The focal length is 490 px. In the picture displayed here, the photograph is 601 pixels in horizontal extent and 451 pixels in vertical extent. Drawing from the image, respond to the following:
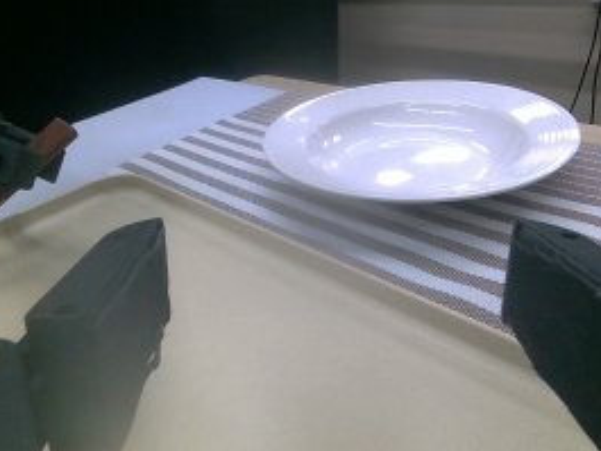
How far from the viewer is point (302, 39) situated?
51.17 inches

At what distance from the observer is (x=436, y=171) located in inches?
13.76

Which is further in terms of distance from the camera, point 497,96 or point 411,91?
point 411,91

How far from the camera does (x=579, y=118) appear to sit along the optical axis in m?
1.370

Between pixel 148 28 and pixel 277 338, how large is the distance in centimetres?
101.3

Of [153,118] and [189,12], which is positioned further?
[189,12]

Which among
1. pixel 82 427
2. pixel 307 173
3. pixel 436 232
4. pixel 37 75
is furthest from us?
pixel 37 75

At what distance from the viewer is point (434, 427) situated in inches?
7.21

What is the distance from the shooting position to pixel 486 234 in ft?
0.940

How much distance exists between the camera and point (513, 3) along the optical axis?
1.345m

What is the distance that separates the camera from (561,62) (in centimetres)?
133.3

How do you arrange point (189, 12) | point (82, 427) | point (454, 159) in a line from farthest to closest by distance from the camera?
point (189, 12), point (454, 159), point (82, 427)

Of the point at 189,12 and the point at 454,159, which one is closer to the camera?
the point at 454,159

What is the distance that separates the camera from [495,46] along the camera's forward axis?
1.419 metres

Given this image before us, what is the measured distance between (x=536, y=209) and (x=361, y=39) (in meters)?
1.504

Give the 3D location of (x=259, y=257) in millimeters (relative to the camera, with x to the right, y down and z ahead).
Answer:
(-24, 18, 285)

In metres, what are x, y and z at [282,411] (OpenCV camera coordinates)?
(-0.007, 0.073, 0.196)

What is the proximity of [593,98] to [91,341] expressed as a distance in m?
1.539

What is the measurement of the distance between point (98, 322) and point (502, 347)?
180 millimetres

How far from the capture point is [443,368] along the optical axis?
205 mm

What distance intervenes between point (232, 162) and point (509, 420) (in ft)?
0.959

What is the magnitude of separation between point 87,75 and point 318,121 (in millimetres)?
812

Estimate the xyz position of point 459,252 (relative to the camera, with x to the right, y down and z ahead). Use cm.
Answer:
(8.8, 1.5, 27.5)
